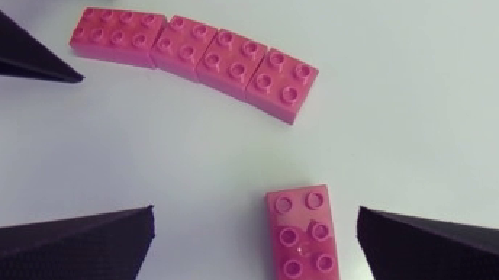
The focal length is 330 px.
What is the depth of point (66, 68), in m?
0.154
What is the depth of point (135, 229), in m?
0.096
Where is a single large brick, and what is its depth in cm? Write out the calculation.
Pixel: (309, 247)
Opposite edges: (271, 253), (336, 244)
Size in the image = √((336 - 271)² + (253 - 244)²) = 66 px
Physical size ≈ 3.2 cm
Distance = focal length × physical size / size in the image = 330 × 3.2 / 66 = 16.0 cm
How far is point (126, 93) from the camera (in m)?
0.197
